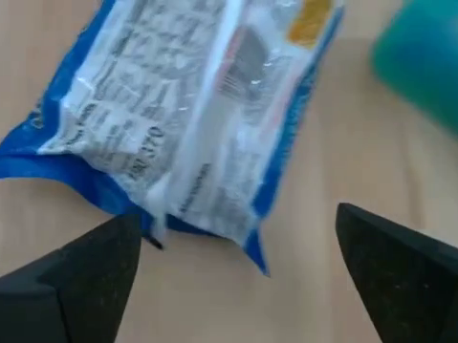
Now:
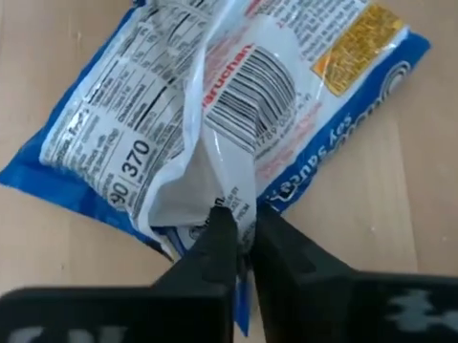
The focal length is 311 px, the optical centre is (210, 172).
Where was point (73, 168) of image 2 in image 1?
moved
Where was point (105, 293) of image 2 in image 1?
on the gripper
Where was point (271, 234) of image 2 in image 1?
on the gripper
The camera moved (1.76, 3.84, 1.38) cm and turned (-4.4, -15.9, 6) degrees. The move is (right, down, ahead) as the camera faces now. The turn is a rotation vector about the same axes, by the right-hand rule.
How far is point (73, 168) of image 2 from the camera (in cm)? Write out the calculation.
Same point in image 1: it moved, so can't triangulate
Estimated depth: about 11.2 cm
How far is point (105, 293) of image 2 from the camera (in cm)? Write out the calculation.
Same point in image 1: it moves with the camera, so can't triangulate
Estimated depth: about 3.5 cm
